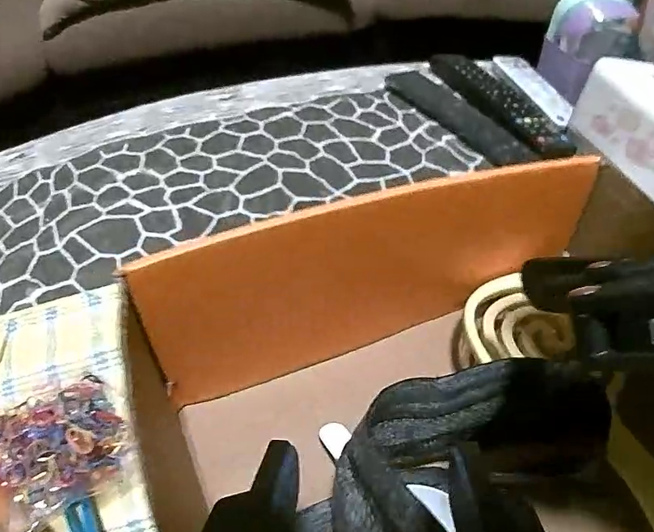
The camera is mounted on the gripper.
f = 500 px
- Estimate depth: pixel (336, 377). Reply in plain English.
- In camera coordinates, pixel (336, 377) has a depth of 24.1cm.
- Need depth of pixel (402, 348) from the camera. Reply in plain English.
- The distance from the camera to pixel (402, 348) comes out to 25.4cm.
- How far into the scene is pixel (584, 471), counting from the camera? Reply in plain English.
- The distance from the camera to pixel (584, 471) is 16.7cm.
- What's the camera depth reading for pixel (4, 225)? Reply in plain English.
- The camera depth at pixel (4, 225) is 31.8cm.
